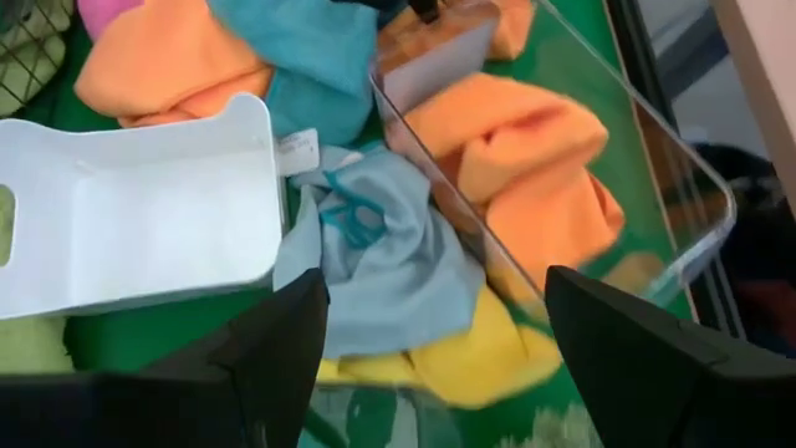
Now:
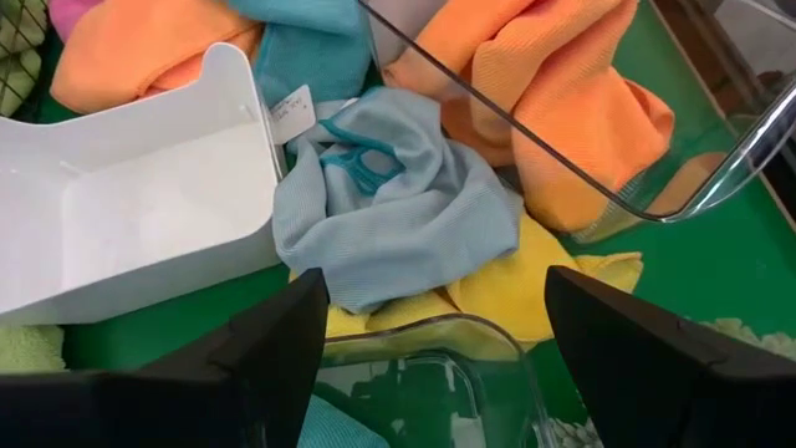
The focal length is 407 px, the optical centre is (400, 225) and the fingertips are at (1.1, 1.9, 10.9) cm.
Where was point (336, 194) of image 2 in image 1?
[330, 254]
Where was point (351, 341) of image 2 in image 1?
[325, 382]
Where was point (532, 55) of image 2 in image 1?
[511, 169]
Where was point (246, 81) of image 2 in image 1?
[264, 127]
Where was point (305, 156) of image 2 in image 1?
[308, 212]
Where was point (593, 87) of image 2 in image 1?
[560, 192]
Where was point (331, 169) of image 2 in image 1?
[328, 230]
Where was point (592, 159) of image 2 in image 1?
[546, 253]
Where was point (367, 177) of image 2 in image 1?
[357, 230]
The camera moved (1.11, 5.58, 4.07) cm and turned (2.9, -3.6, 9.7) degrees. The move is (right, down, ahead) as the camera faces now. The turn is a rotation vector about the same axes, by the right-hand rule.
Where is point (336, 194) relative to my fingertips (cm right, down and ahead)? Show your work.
Match in image 1: (330, 254)
Lens distortion: small
With the camera's turn undone = (330, 254) rotated by (-2.9, 3.6, -9.7) degrees = (363, 284)
Parallax in y = 284 - 194 = 90 px
Pixels from centre = 284 - 225 = 59 px
Depth = (focal length * move down - pixels from centre * move ahead) / parallax = (407 * 5.58 - 59 * 4.07) / 90 = (2271.06 - 240.13) / 90 = 2030.93 / 90 = 22.6 cm
Right of the camera = (x - centre x) * depth / focal length = (336 - 400) * 22.6 / 407 = -3.6 cm
Down from the camera = (y - centre y) * depth / focal length = (194 - 225) * 22.6 / 407 = -1.7 cm
From the fingertips = (right, down, depth) - fingertips = (-3.6, -1.7, 22.6) - (1.1, 1.9, 10.9) = (-4.7, -3.6, 11.7) cm
Between the fingers? no
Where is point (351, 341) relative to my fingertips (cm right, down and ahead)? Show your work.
Match in image 1: (325, 382)
Lens distortion: small
With the camera's turn undone = (325, 382) rotated by (-2.9, 3.6, -9.7) degrees = (379, 413)
Parallax in y = 413 - 341 = 72 px
Pixels from centre = 413 - 225 = 188 px
Depth = (focal length * move down - pixels from centre * move ahead) / parallax = (407 * 5.58 - 188 * 4.07) / 72 = (2271.06 - 765.16) / 72 = 1505.9 / 72 = 20.9 cm
Right of the camera = (x - centre x) * depth / focal length = (351 - 400) * 20.9 / 407 = -2.5 cm
Down from the camera = (y - centre y) * depth / focal length = (341 - 225) * 20.9 / 407 = 6.0 cm
From the fingertips = (right, down, depth) - fingertips = (-2.5, 6.0, 20.9) - (1.1, 1.9, 10.9) = (-3.6, 4.1, 10.0) cm
Between the fingers? no
